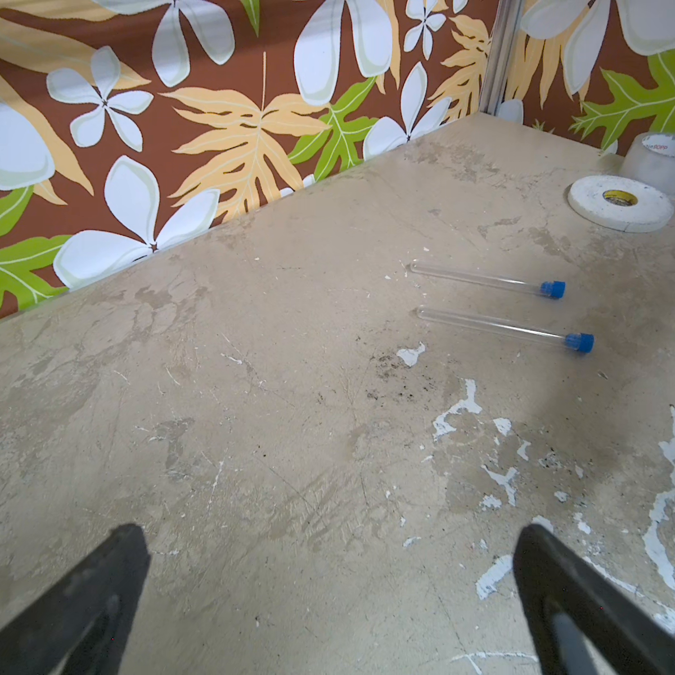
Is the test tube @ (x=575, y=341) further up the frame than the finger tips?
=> Yes.
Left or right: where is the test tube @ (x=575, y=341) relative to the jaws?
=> Right.
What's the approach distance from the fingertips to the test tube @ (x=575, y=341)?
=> About 24.7 centimeters.
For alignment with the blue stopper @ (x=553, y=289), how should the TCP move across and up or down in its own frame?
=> Right: 23.3 centimeters, down: 5.4 centimeters.
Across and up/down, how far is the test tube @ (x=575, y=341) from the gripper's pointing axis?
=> Right: 22.6 centimeters, down: 7.7 centimeters.
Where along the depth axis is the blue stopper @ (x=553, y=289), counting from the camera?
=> About 39.9 centimeters.
